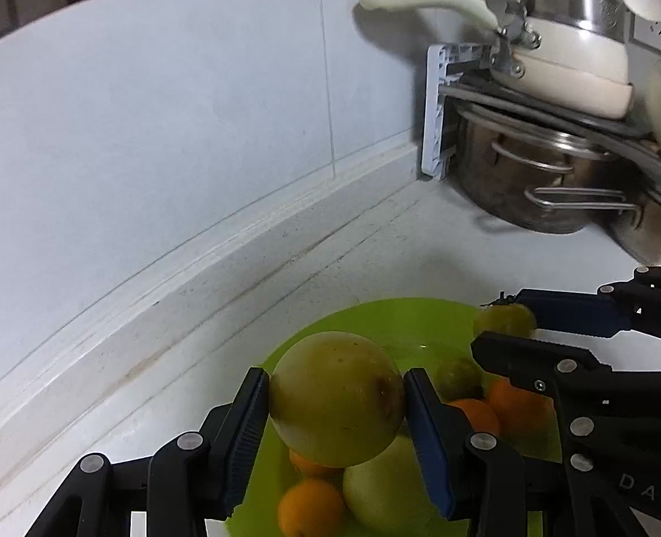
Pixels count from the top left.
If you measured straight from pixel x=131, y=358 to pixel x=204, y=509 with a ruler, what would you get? Around 0.199 m
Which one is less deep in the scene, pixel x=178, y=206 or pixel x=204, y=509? Pixel x=204, y=509
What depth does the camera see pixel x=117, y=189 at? Around 0.181 m
